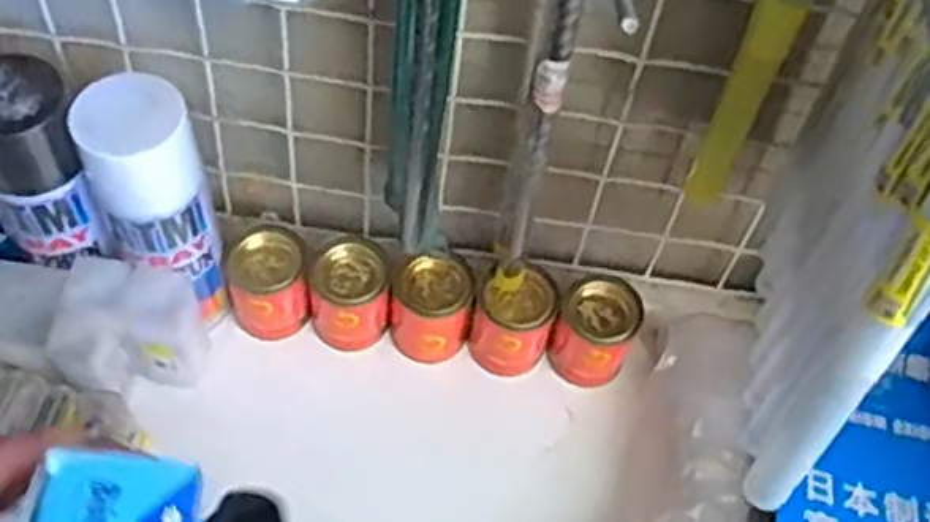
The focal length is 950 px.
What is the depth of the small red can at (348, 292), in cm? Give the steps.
Opposite edges: (349, 235), (348, 351)
True size ~ 8.1 cm
Apparent size = sqrt((349 - 348)**2 + (351 - 235)**2) = 116 px
Distance from the camera = focal length * true size / apparent size = 950 * 8.1 / 116 = 66.3 cm
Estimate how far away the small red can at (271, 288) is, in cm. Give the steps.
Opposite edges: (266, 223), (266, 340)
True size ~ 8.1 cm
Apparent size = 340 - 223 = 117 px
Distance from the camera = focal length * true size / apparent size = 950 * 8.1 / 117 = 65.8 cm
